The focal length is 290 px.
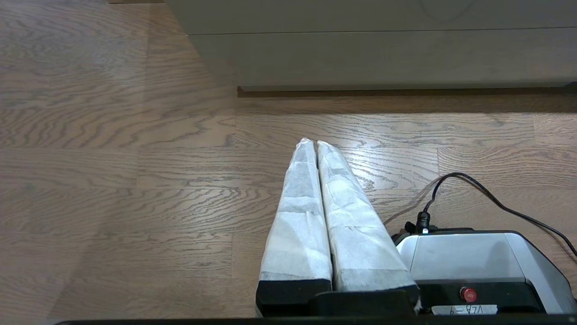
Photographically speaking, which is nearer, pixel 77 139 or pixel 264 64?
pixel 264 64

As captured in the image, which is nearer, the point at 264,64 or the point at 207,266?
the point at 264,64

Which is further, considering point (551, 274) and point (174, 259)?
point (174, 259)

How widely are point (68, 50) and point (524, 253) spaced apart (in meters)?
1.400

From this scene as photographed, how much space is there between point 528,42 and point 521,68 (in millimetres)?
153

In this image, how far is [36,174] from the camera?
913 millimetres

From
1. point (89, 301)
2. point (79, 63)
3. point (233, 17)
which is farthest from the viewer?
point (79, 63)

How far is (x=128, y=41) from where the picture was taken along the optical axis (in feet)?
3.209

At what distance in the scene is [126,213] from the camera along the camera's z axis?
2.910 ft

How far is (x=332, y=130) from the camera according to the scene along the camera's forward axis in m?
0.914

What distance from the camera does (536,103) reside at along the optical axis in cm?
91.0

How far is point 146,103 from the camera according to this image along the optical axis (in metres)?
0.942

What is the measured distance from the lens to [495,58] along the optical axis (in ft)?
2.249

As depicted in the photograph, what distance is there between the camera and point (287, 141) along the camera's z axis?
2.991 ft

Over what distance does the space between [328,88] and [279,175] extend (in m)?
0.297

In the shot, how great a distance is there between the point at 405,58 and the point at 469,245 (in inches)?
17.25

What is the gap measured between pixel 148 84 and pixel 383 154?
781 millimetres

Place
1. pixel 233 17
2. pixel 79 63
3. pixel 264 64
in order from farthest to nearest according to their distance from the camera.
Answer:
pixel 79 63, pixel 264 64, pixel 233 17

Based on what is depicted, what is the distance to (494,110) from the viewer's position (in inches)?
35.85

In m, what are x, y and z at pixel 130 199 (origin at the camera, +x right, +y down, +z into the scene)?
(-0.480, 0.099, 0.893)

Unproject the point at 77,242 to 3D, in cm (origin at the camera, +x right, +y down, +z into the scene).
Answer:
(-63.1, 22.4, 87.8)

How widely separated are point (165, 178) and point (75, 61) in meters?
0.512

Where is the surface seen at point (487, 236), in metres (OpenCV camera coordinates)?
(0.414, 0.144, 0.608)
